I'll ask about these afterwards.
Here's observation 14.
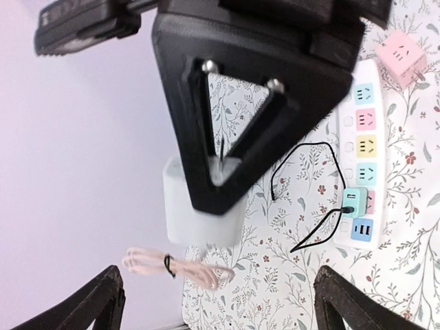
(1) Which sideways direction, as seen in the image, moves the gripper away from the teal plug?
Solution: Left.
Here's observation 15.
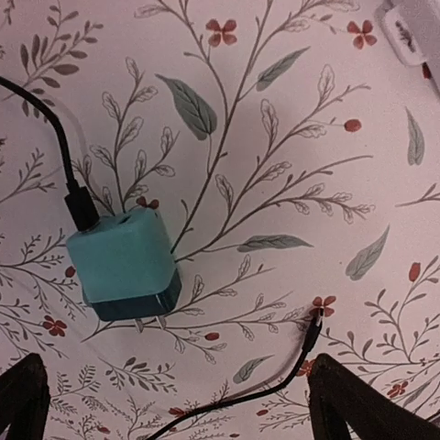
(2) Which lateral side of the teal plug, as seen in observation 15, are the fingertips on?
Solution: Right.
